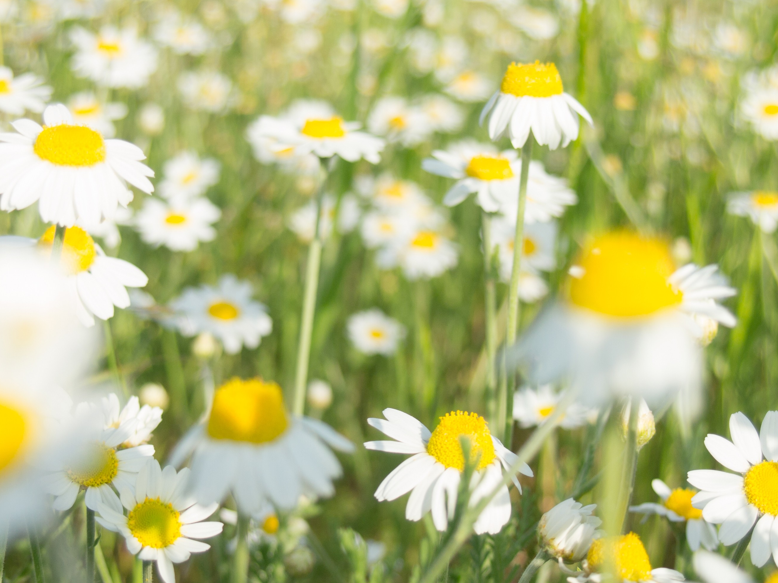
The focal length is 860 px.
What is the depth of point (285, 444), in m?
0.146
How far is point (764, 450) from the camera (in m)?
0.188
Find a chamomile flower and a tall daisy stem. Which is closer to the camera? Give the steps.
Chamomile flower: pixel (259, 449), depth ≈ 14.4 cm
Tall daisy stem: pixel (310, 294), depth ≈ 23.1 cm
Compare the depths: 14.4 < 23.1
Closer to the camera: chamomile flower
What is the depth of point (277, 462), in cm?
14.2
